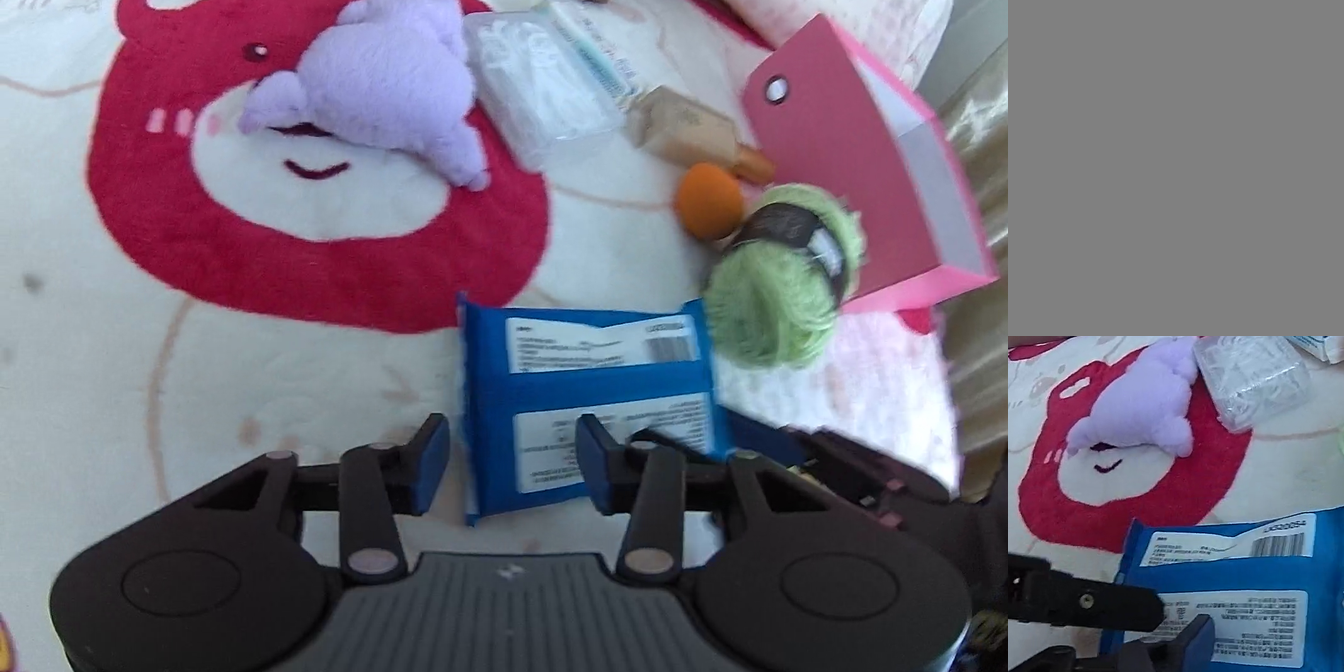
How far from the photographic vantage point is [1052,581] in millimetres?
117

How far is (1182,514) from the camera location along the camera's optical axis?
23.8 cm

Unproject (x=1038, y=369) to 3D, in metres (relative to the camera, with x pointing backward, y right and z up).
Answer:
(-0.502, -0.184, 0.171)

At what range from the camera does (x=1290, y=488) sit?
207 mm

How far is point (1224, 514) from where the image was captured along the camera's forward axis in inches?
8.70

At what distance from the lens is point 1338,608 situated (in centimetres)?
14.2

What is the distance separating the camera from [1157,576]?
191 millimetres

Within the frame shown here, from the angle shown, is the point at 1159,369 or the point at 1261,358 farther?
the point at 1159,369

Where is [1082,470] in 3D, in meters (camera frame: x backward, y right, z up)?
(-0.316, -0.073, 0.026)

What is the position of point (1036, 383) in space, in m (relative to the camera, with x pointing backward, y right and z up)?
(-0.481, -0.178, 0.147)

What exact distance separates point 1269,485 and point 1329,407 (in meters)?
0.062

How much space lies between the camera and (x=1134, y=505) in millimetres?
262

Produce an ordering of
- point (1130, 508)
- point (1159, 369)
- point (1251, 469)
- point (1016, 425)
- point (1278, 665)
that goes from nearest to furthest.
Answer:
1. point (1278, 665)
2. point (1251, 469)
3. point (1130, 508)
4. point (1159, 369)
5. point (1016, 425)

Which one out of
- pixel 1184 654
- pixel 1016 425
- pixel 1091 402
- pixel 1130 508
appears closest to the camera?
pixel 1184 654

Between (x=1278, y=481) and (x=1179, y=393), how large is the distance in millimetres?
98

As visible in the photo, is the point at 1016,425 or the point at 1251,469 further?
the point at 1016,425

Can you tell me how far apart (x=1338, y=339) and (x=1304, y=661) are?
7.78 inches

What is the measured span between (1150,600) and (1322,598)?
6.3 centimetres

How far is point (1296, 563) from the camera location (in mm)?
154

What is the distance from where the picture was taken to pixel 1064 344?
1.653 ft

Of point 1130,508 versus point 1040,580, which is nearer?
point 1040,580

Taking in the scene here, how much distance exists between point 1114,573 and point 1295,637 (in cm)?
12.5

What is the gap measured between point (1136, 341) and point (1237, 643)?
0.332 metres
